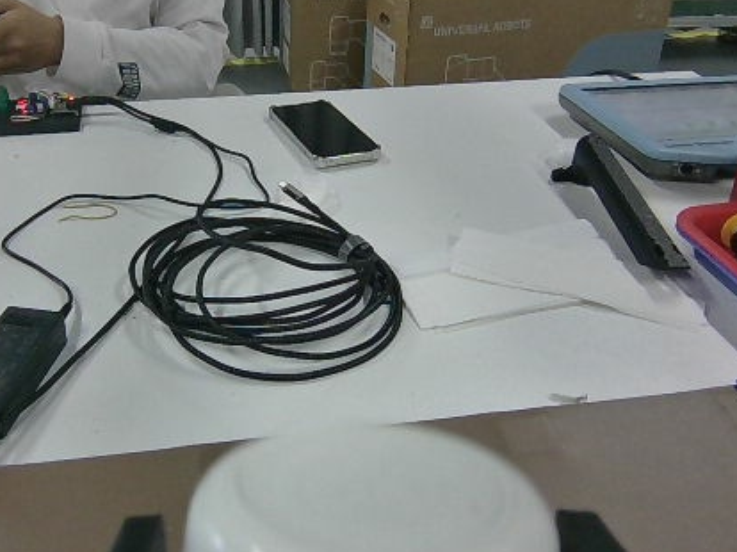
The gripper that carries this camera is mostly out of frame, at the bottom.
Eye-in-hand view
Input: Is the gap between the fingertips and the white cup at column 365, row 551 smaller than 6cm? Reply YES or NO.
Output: YES
